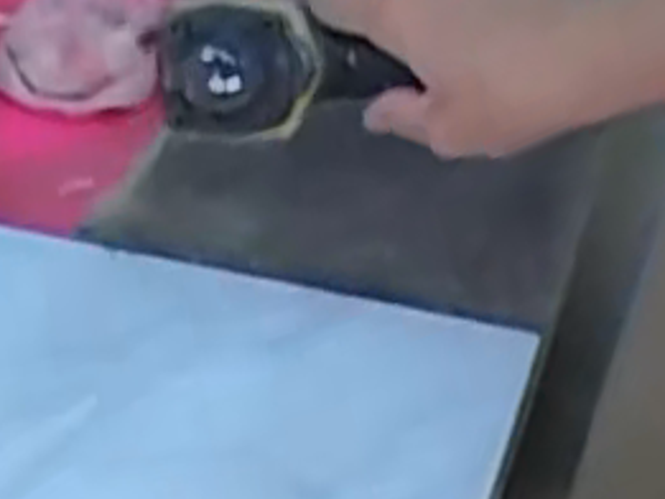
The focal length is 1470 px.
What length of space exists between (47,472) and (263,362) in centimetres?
10.0

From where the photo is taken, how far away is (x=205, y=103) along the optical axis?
588 mm

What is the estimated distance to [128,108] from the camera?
0.750m

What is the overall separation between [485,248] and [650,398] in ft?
1.177

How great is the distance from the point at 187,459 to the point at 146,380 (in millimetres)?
48

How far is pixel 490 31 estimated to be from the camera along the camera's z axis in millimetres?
557

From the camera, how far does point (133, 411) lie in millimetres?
549

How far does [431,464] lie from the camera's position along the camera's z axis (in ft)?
1.739

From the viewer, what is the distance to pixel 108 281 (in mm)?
601

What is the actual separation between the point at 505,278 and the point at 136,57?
250 millimetres

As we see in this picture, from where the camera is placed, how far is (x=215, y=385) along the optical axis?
56.3 centimetres

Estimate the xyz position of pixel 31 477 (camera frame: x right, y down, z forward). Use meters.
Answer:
(-0.107, 0.082, 0.517)

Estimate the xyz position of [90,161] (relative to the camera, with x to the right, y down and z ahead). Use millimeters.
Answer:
(-120, -44, 723)

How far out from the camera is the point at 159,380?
0.564 metres

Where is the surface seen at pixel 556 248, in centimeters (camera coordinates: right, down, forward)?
(9.3, -0.1, 63.6)

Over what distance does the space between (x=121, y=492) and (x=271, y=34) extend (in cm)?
19.5

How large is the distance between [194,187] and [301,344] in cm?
13.3

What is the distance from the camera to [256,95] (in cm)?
59.5
